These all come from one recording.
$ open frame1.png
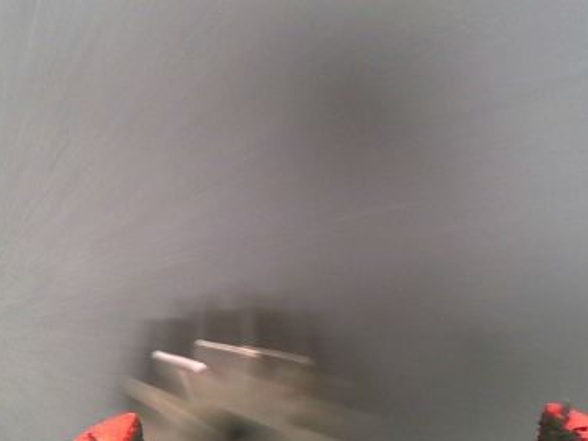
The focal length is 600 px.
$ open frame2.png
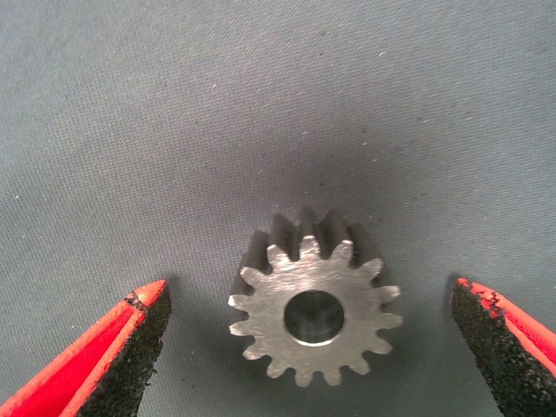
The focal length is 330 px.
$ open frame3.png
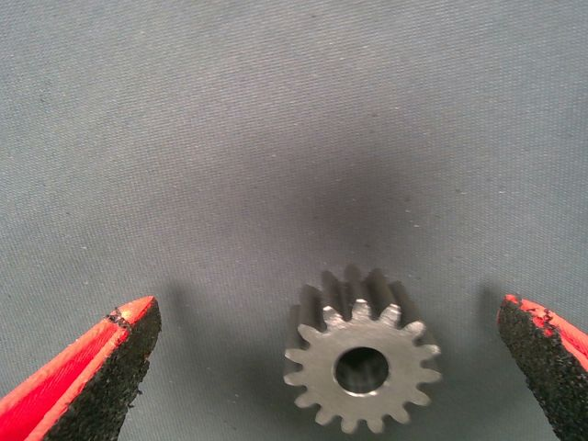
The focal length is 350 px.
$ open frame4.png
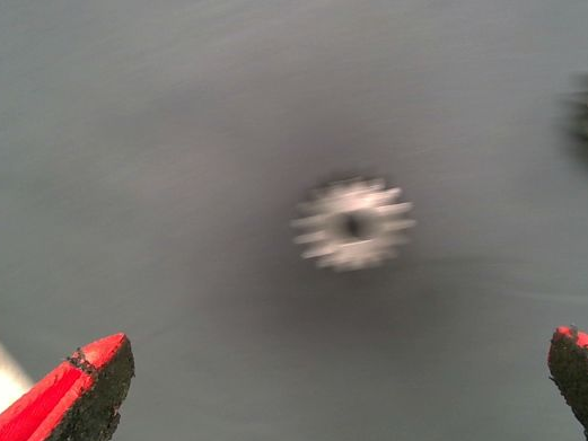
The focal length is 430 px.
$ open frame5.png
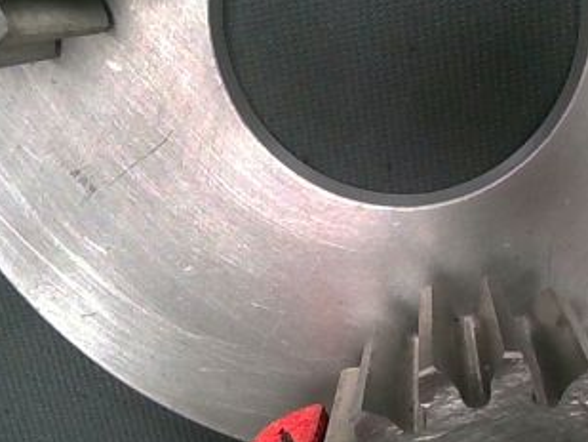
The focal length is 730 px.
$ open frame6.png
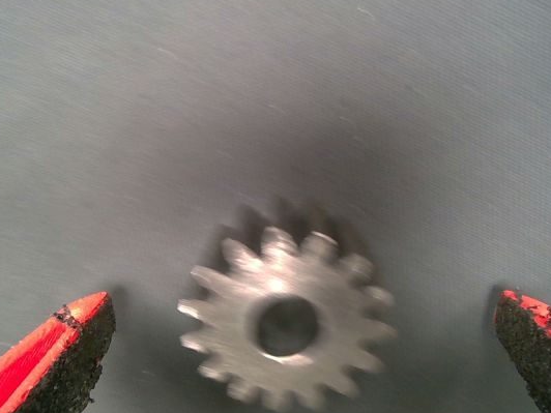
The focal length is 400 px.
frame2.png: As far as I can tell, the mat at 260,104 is 9.3 centimetres from the camera.
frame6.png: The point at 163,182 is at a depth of 9.9 centimetres.
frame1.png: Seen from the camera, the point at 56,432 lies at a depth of 17.5 centimetres.
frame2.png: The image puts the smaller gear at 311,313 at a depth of 9.5 centimetres.
